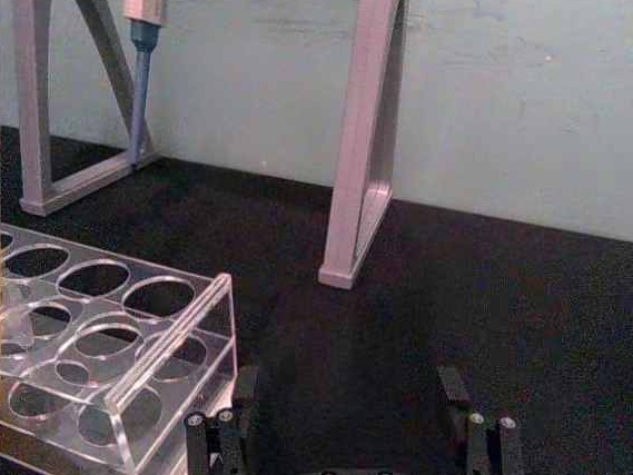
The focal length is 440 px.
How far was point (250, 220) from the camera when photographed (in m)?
0.40

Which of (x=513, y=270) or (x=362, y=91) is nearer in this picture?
(x=362, y=91)

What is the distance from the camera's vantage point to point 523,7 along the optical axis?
356 millimetres

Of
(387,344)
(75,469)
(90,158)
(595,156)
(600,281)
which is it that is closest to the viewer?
(75,469)

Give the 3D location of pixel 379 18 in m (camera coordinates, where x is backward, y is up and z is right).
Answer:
(-0.267, 0.134, 0.039)

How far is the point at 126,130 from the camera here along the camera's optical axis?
543 millimetres

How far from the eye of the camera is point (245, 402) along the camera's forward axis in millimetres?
144

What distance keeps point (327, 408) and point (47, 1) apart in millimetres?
369

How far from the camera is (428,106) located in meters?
0.41

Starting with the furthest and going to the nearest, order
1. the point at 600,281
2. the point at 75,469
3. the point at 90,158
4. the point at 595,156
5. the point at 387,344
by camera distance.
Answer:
the point at 90,158, the point at 595,156, the point at 600,281, the point at 387,344, the point at 75,469

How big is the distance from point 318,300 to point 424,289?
81 millimetres

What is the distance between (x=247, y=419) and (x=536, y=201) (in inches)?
15.05

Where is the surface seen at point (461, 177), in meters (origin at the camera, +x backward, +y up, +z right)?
(-0.436, 0.060, 0.145)

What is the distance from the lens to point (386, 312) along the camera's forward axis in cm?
30.1

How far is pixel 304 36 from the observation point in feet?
1.39

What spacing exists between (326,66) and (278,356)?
295 mm

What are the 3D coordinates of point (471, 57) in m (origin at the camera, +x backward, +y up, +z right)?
(-0.384, 0.160, 0.137)

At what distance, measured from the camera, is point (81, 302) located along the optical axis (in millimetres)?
182

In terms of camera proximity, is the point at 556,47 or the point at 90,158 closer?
the point at 556,47

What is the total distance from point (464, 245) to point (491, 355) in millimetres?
137

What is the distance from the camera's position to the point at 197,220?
0.40m

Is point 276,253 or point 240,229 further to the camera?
point 240,229

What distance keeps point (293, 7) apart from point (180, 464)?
389 millimetres
